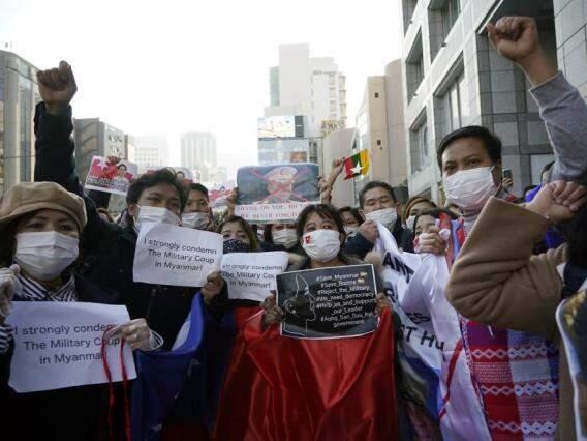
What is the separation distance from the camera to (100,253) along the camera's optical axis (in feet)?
10.3

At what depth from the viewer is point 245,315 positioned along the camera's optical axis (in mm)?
3270

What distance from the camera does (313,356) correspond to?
9.62 ft

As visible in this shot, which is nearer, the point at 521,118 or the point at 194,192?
the point at 194,192

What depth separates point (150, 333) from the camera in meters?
2.42

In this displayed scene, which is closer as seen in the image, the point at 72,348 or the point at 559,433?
the point at 559,433

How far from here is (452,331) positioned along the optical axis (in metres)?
2.46

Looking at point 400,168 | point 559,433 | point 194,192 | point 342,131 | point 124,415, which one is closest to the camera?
point 559,433

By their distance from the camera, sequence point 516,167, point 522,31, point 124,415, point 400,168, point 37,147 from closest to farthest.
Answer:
point 522,31
point 124,415
point 37,147
point 516,167
point 400,168

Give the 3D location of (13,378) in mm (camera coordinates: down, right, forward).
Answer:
(694, -1231, 2053)

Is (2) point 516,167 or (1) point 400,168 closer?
(2) point 516,167

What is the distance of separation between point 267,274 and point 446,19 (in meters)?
18.7

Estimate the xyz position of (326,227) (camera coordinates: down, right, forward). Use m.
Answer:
(0.05, 0.25, 3.55)

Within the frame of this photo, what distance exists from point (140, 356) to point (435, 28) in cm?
1961

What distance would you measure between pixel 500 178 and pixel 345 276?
116 cm

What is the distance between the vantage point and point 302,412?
2.82 metres

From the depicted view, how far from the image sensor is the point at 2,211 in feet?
7.69

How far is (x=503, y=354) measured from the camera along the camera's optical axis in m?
1.97

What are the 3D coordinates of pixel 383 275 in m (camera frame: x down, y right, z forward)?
(0.40, 0.66, 3.36)

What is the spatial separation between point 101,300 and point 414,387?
6.20 ft

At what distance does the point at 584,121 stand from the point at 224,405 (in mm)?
2535

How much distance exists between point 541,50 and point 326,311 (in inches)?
74.7

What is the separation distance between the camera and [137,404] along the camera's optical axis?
2502 millimetres
